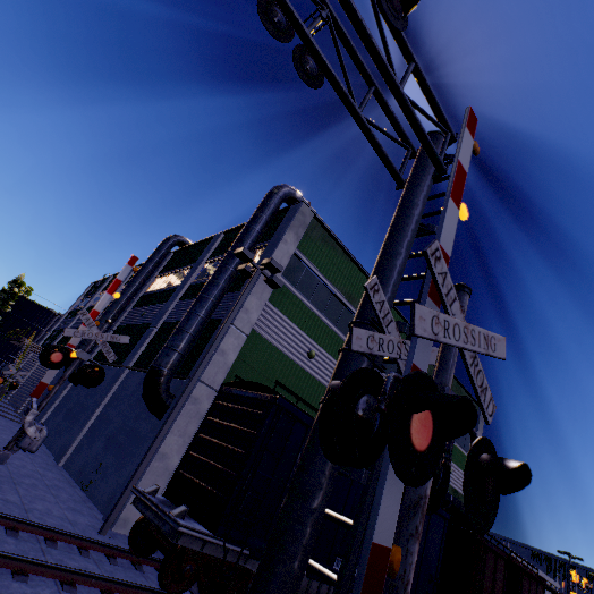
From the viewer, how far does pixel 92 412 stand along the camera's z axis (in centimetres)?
1913

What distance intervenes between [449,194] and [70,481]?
59.9 ft

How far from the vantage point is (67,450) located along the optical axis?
18.1m

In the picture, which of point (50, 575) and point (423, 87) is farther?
point (50, 575)

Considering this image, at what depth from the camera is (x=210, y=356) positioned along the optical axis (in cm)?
1352

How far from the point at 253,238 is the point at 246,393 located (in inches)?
326

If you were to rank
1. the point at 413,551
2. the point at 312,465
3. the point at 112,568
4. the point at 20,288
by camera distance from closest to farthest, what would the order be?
the point at 413,551, the point at 312,465, the point at 112,568, the point at 20,288

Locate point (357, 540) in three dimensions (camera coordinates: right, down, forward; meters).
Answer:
(0.62, 2.42, 3.77)

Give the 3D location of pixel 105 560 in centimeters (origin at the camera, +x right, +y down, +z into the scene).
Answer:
(-450, 622, 930)

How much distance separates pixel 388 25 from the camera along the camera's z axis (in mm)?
5182

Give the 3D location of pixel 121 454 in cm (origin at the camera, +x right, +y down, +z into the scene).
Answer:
(-673, 602, 1484)

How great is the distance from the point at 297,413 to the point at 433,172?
294 inches

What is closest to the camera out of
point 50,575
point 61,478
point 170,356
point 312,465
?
point 312,465

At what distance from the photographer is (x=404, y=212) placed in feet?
18.1

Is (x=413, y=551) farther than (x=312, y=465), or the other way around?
(x=312, y=465)

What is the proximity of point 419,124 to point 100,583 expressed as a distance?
10.2 meters

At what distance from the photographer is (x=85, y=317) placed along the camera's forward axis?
12.3 m

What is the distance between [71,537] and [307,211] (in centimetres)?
1491

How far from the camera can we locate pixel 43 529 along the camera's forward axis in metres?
8.85

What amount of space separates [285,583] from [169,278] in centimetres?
2557

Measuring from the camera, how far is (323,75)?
230 inches

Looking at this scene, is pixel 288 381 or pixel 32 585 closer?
pixel 32 585

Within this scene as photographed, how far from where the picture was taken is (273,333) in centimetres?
1677
